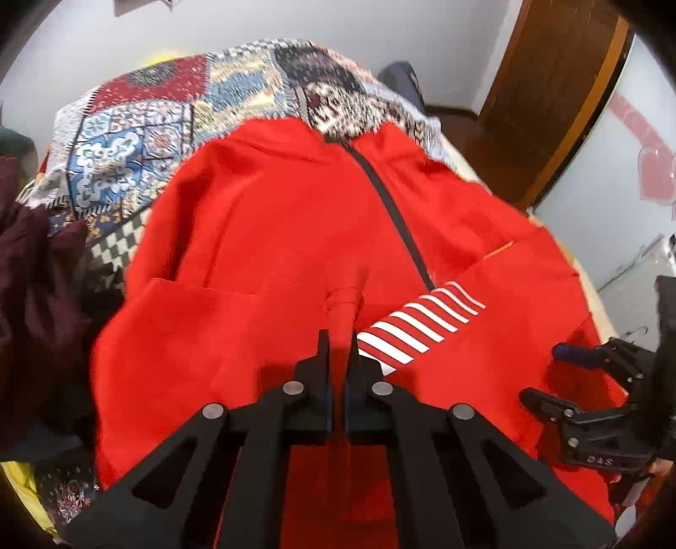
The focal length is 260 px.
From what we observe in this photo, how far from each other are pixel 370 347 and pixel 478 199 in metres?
0.245

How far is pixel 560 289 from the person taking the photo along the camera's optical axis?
0.697 ft

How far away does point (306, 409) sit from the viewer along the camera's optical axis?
2.87 inches

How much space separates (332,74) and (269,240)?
379 millimetres

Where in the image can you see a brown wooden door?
(545, 97)

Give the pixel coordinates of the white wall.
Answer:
(126, 38)

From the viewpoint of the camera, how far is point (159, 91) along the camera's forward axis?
29.5 cm

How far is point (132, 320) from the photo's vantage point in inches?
4.40

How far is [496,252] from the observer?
8.57 inches

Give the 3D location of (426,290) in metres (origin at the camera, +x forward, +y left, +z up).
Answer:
(0.190, -0.067, -0.013)

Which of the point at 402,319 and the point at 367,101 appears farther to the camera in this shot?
the point at 367,101

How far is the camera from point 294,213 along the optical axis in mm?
188

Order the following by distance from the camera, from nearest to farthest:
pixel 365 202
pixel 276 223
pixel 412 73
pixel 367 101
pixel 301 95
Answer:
pixel 276 223
pixel 365 202
pixel 301 95
pixel 367 101
pixel 412 73

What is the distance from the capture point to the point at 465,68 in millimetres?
1214

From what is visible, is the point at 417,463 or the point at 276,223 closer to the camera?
the point at 417,463

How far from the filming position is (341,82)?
1.181 feet

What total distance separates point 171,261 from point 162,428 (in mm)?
110

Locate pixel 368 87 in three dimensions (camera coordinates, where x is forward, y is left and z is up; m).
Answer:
(0.389, -0.054, 0.345)

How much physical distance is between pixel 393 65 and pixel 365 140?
1.265m
